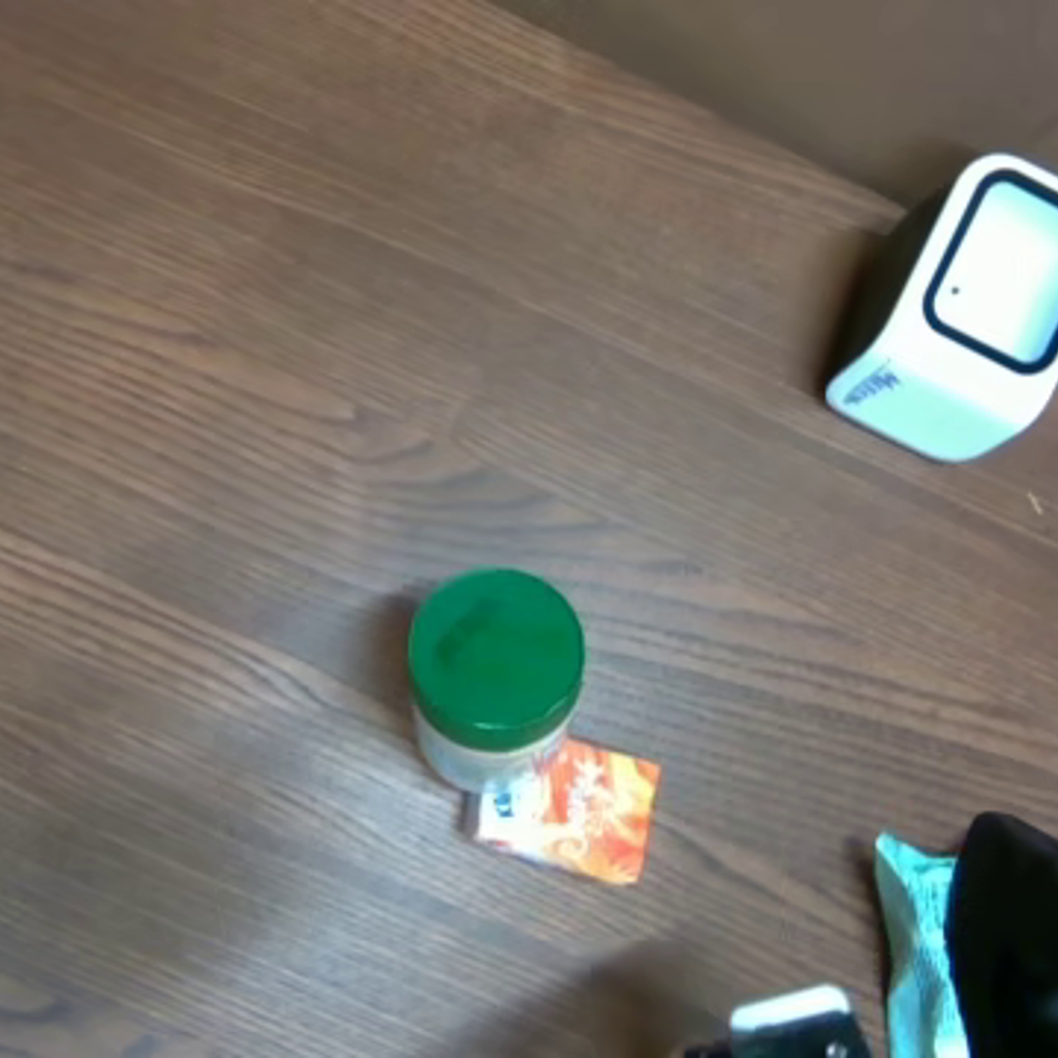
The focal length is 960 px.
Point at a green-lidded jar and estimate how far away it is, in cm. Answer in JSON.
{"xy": [498, 636], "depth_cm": 35.5}
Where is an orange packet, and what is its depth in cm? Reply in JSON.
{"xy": [568, 818], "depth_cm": 40.4}
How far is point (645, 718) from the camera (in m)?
0.449
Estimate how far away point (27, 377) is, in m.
0.436
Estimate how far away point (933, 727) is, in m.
0.473
